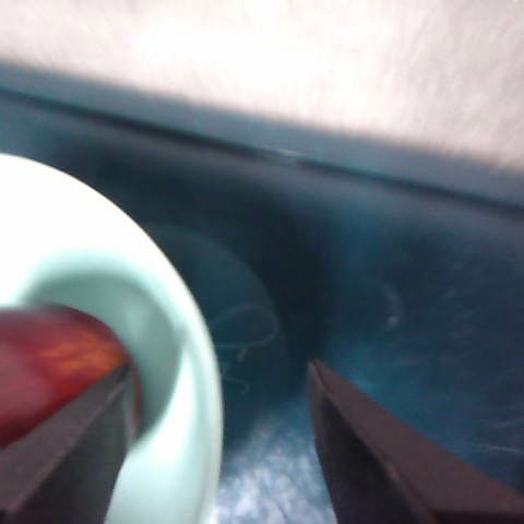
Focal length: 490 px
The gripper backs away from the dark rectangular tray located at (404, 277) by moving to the left.
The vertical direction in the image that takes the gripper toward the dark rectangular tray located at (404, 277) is up.
